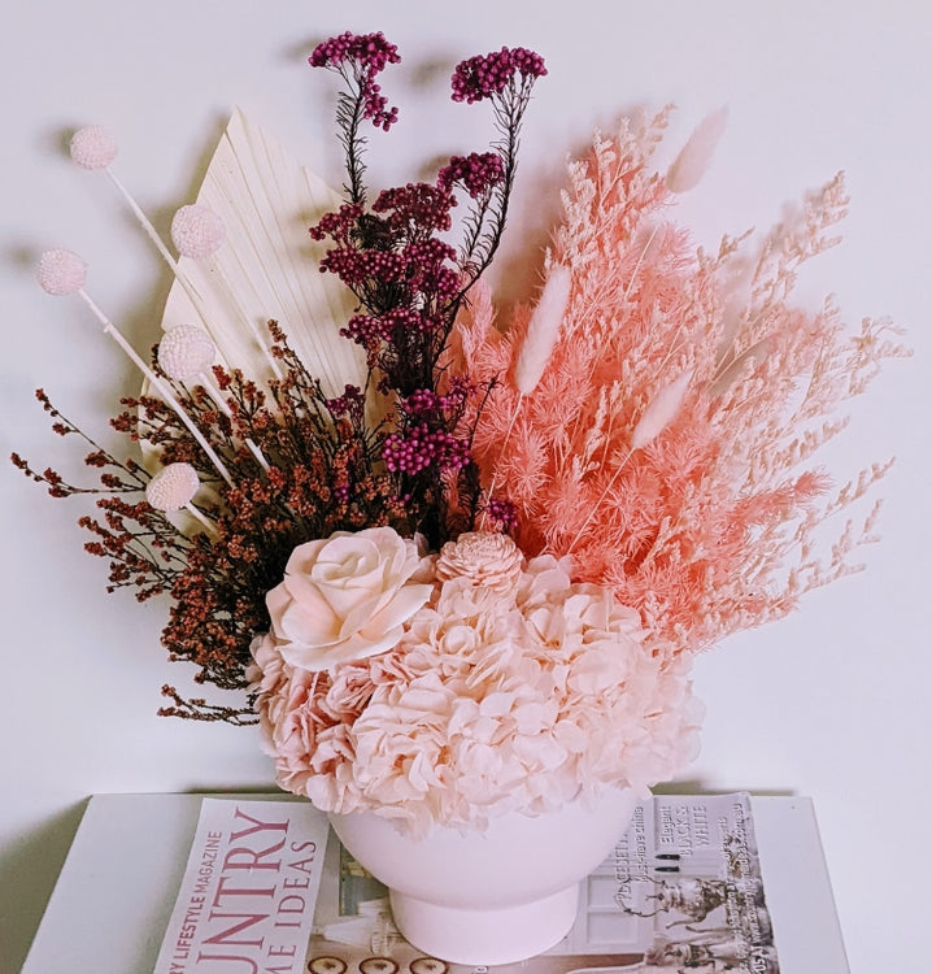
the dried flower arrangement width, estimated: 393 millimeters
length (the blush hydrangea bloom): 200 millimeters
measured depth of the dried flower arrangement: 821 millimeters
